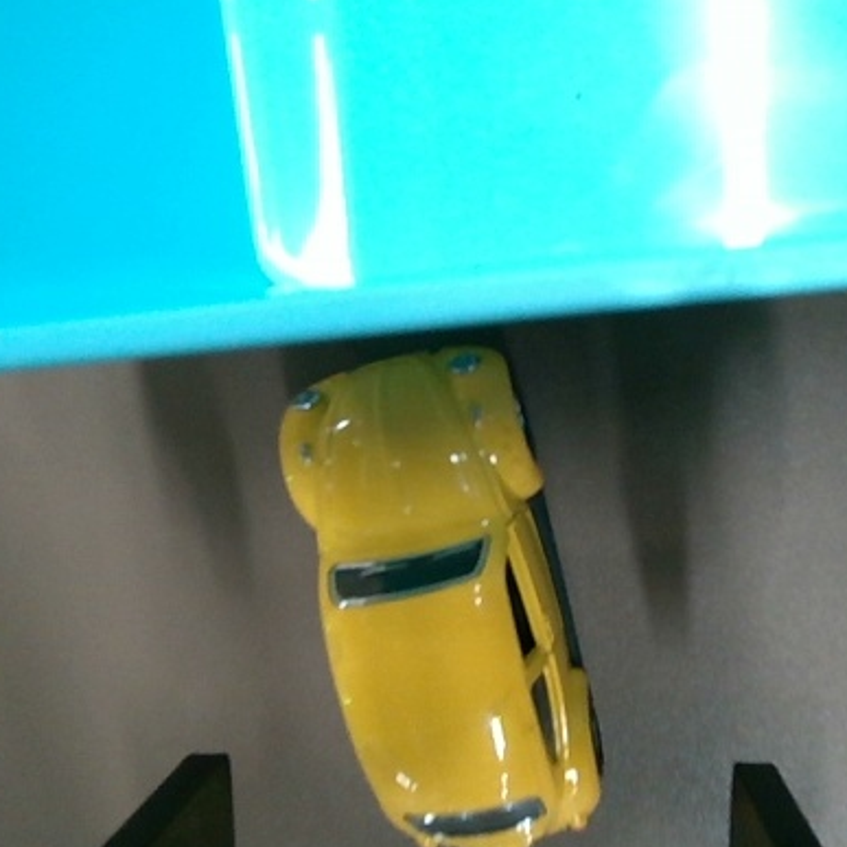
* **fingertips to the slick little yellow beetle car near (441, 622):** 4.0 centimetres
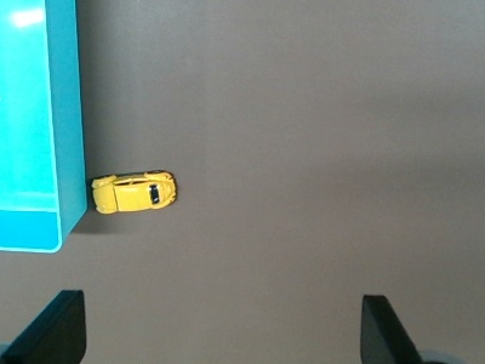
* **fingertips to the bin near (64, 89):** 44.6 centimetres
